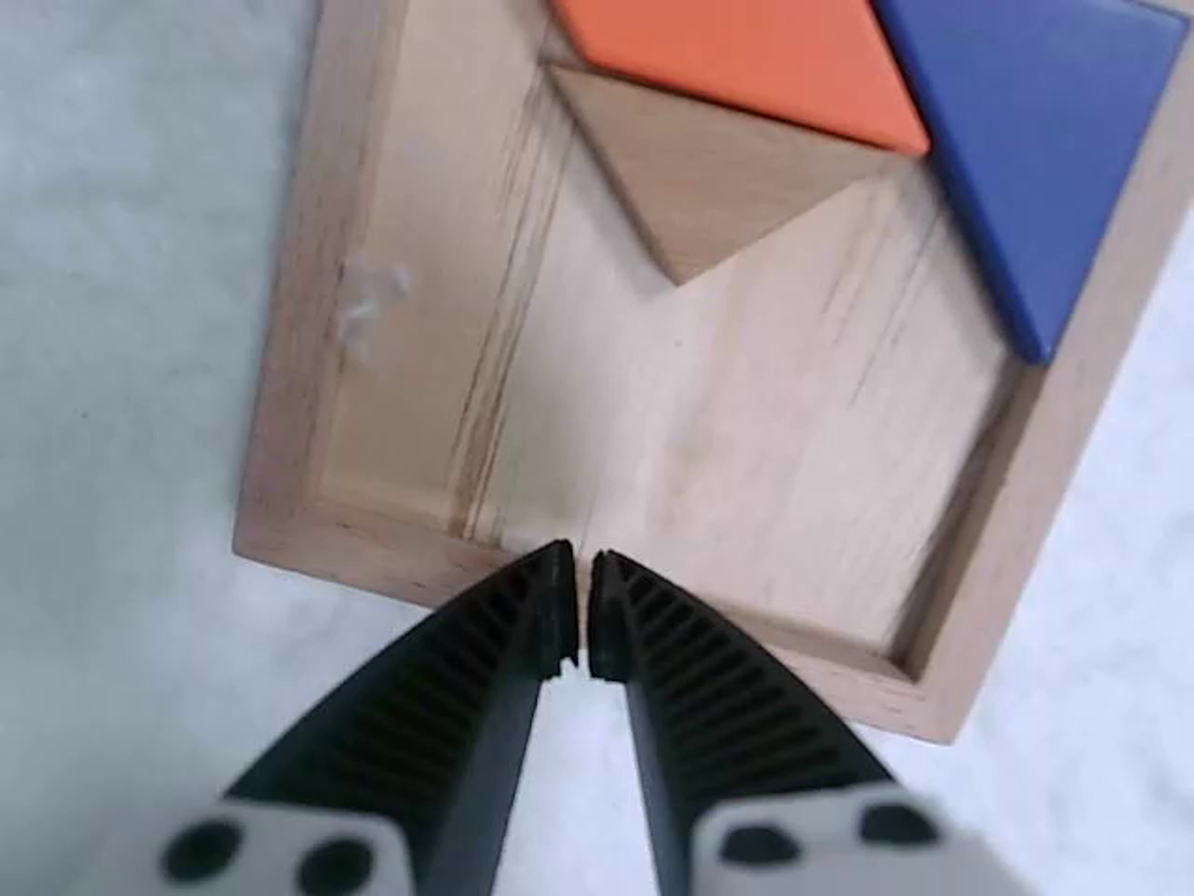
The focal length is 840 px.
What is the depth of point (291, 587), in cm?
15.5
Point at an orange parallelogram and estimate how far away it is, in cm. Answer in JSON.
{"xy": [728, 45], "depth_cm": 12.0}
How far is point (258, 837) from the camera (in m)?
0.073
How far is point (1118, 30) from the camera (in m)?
0.117
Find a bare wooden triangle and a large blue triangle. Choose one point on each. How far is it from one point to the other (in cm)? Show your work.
Bare wooden triangle: pixel (709, 176), depth: about 12.7 cm
Large blue triangle: pixel (1047, 133), depth: about 12.1 cm
Offset across the image: about 4.7 cm
Depth offset = 12.7 - 12.1 = 0.6 cm
Total distance = sqrt(offset across the image^2 + depth offset^2) = sqrt(4.7^2 + 0.6^2) = 4.7 cm
